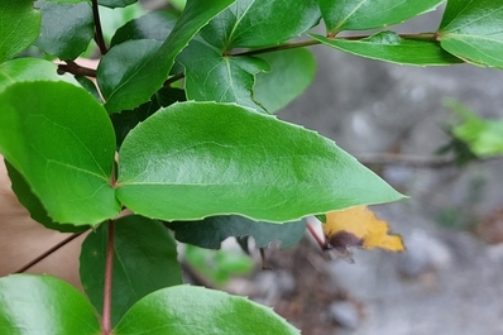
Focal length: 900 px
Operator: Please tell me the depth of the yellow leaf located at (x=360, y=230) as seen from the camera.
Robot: 32.0 cm
